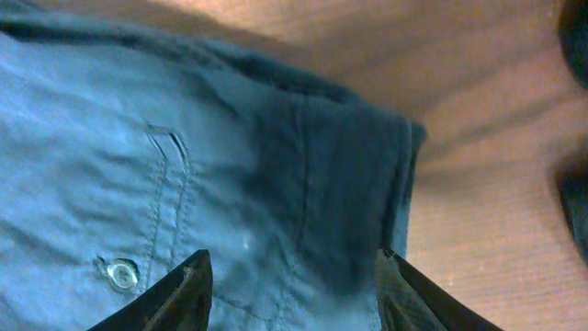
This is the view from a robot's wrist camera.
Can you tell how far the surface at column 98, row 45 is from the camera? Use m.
The camera is 0.155 meters from the surface at column 98, row 45.
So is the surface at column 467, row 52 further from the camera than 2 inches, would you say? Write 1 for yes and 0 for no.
1
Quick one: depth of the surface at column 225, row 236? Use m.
I'd estimate 0.153 meters.
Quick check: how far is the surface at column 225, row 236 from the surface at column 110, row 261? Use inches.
Roughly 2.8 inches.
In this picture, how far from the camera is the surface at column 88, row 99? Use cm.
15.9 centimeters from the camera.
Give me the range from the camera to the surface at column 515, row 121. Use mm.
I'd estimate 133 millimeters.
